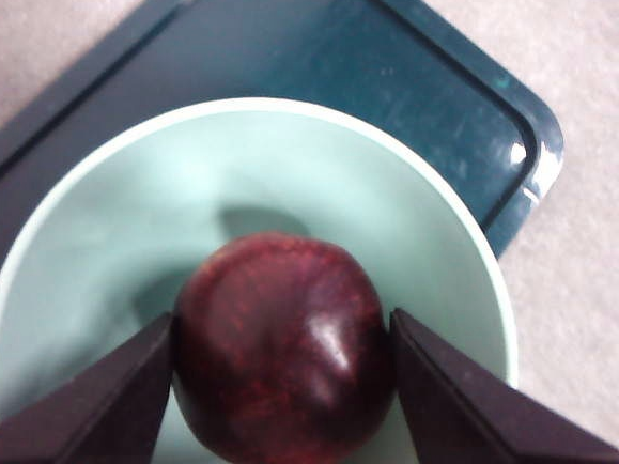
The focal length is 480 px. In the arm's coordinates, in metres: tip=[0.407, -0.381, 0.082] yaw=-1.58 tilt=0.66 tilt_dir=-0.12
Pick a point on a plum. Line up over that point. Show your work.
Plum: pixel (282, 362)
Spot straight below the gripper: (289, 324)
Gap right in the image ≈ -0.003 m
Gap up in the image ≈ -0.009 m
Image right, in the arm's axes = (cos(yaw), sin(yaw)) = (cos(-1.58), sin(-1.58)) = (-0.009, -1.000)
Image up, in the arm's axes = (-sin(yaw), cos(yaw)) = (1.000, -0.009)
Move = gap right × image right + gap up × image up = -0.003 × (-0.009, -1.000) + (-0.009) × (1.000, -0.009) = (-0.009, 0.003) m
New position = tip + move = (0.407, -0.381) + (-0.009, 0.003) = (0.398, -0.378) m
Distance to move = √((-0.009)² + 0.003²) = 0.009 m
Lined up before the move (within 0.02 m)? 0.009 < 0.02, so yes
